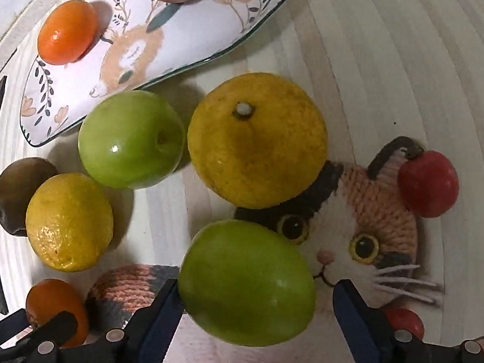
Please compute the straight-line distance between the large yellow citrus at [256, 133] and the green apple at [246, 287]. Straight line: 0.054 m.
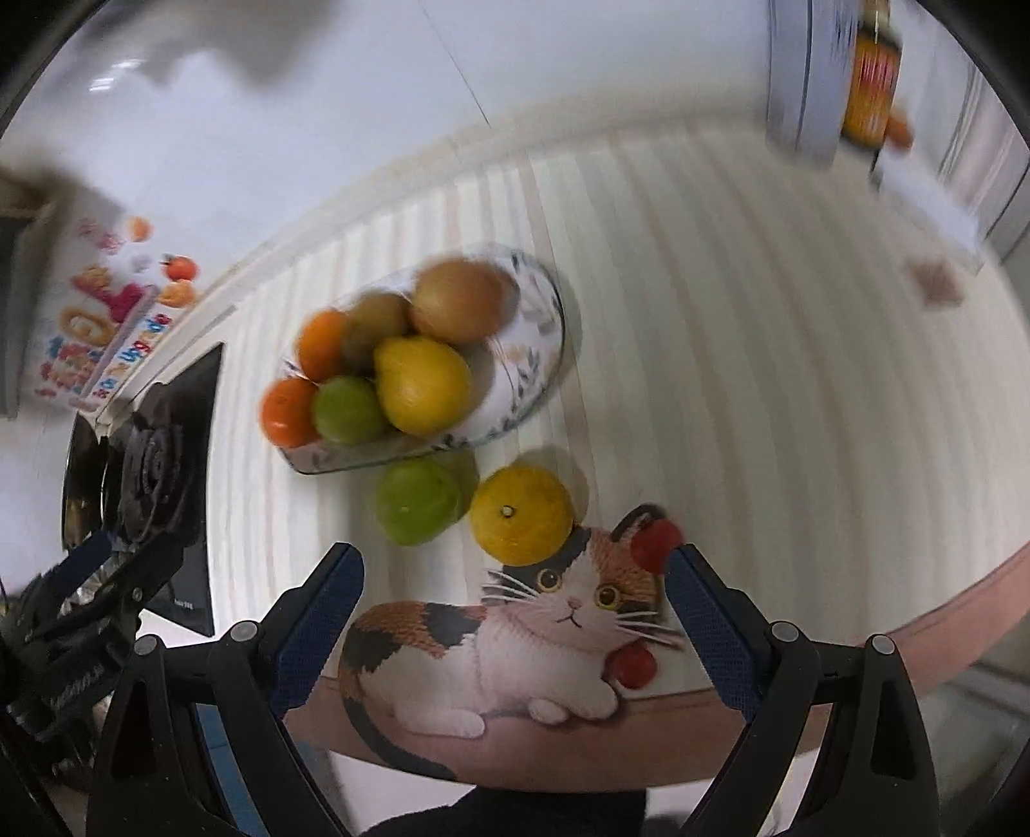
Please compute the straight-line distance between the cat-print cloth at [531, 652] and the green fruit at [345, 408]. Straight line: 0.209 m.
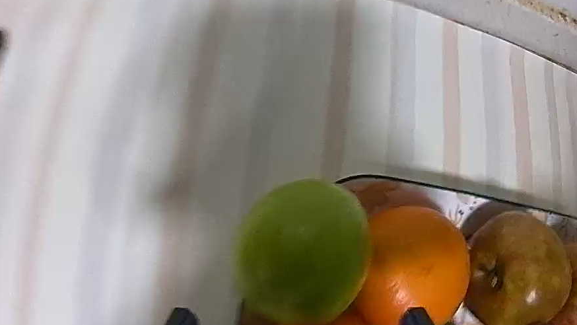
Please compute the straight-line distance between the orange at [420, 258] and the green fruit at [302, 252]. Straight line: 0.066 m.
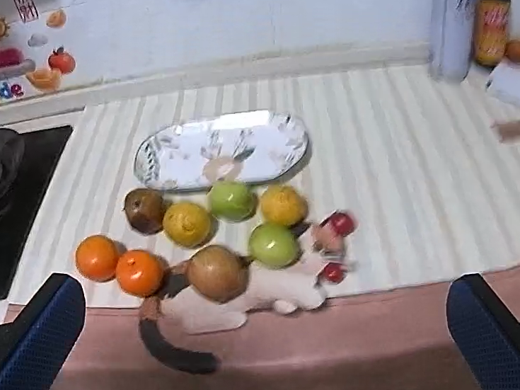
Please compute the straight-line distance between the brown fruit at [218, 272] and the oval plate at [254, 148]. Straight line: 0.260 m.
